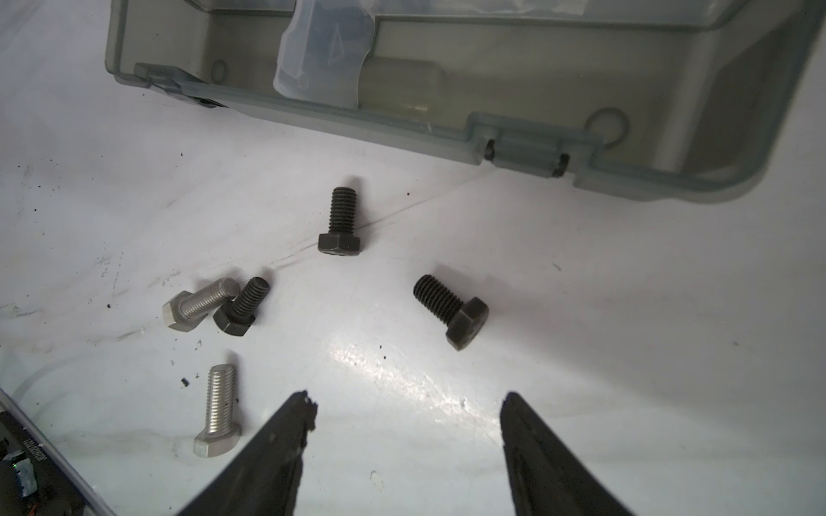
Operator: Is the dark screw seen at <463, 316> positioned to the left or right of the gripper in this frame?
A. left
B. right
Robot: B.
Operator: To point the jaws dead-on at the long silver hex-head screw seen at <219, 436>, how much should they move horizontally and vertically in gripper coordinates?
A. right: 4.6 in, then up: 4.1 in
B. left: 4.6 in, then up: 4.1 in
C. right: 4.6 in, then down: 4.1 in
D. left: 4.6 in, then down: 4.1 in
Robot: D.
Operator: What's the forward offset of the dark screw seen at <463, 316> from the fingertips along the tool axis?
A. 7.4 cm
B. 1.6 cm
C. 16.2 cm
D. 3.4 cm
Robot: D.
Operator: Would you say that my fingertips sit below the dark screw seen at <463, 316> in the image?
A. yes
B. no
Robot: A.
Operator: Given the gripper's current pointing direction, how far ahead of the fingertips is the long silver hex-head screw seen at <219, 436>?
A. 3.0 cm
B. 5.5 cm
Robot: B.
